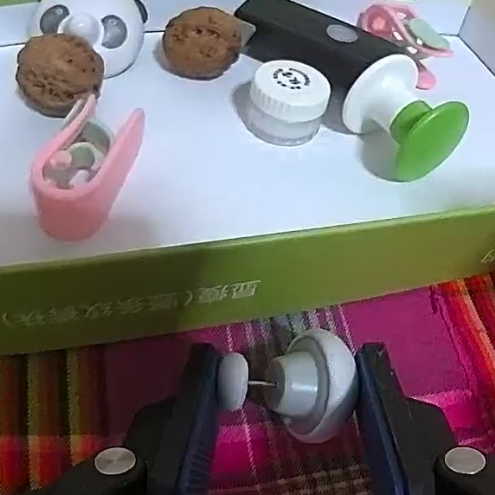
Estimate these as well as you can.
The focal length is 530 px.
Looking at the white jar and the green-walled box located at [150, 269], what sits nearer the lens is the green-walled box.
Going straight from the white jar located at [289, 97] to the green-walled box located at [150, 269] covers 9 cm.
